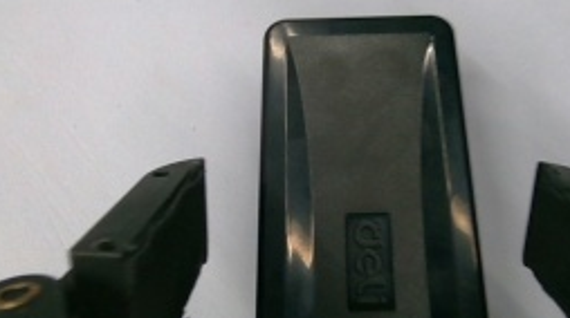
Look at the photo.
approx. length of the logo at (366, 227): 2.1 cm.
